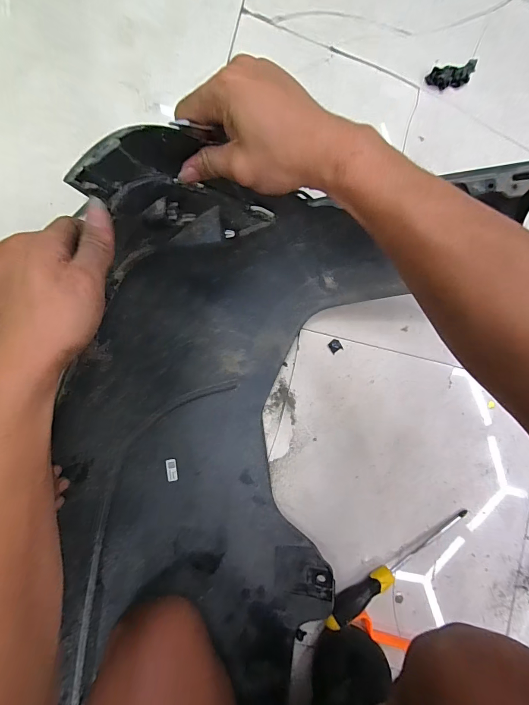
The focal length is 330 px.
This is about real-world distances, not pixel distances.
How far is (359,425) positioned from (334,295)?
7.64 inches

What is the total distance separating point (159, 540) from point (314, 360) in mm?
330

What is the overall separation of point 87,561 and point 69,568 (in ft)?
0.067

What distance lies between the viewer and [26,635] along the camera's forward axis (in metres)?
0.191

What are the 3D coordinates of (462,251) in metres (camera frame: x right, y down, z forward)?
(0.117, -0.060, 0.197)

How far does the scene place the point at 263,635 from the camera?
44.7 cm

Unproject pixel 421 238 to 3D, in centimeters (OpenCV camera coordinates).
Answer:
(10.0, -7.2, 21.1)

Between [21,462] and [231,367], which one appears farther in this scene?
[231,367]

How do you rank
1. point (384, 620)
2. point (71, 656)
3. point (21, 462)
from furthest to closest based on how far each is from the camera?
1. point (384, 620)
2. point (71, 656)
3. point (21, 462)

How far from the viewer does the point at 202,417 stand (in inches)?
18.24

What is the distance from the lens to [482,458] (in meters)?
0.502

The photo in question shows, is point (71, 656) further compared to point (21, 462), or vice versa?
point (71, 656)

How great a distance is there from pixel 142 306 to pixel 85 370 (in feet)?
0.307

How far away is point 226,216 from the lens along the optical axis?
1.151 ft

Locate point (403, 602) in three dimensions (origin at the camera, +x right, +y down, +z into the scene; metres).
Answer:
(0.203, 0.363, 0.484)

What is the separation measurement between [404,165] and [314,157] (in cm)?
5.9

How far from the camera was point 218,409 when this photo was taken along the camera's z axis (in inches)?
18.35

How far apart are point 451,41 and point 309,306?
48.2 centimetres

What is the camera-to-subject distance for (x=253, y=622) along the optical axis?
449mm

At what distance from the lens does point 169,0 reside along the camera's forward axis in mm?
492

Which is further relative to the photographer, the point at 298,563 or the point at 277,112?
the point at 298,563

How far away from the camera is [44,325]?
0.213 m

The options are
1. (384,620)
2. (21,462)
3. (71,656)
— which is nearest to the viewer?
(21,462)
